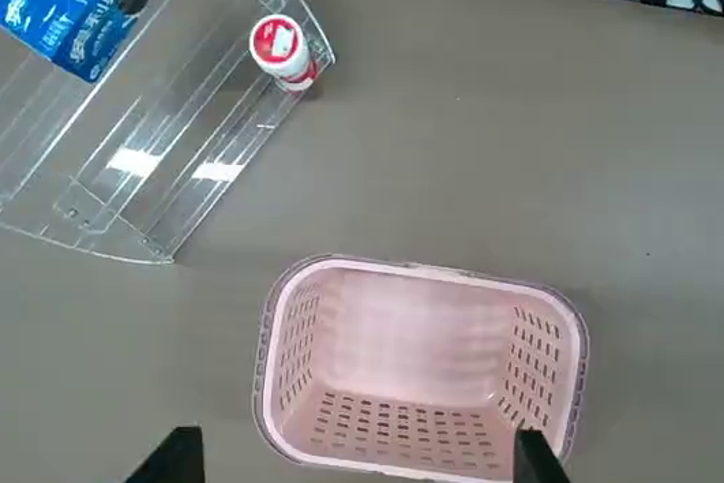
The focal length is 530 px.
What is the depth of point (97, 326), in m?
0.66
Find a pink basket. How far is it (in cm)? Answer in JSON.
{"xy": [423, 369], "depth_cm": 65.7}
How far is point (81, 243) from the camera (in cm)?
57.6
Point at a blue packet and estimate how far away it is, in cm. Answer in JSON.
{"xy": [81, 6], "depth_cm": 38.0}
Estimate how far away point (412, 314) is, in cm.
65.2
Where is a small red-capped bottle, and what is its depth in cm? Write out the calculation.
Pixel: (280, 52)
Edges: (265, 72), (303, 34)
Apparent size = √((303 − 265)² + (72 − 34)²) = 54 px
Real size ≈ 5.4 cm
Distance from the camera = focal length × real size ÷ apparent size = 530 × 5.4 ÷ 54 = 53.0 cm
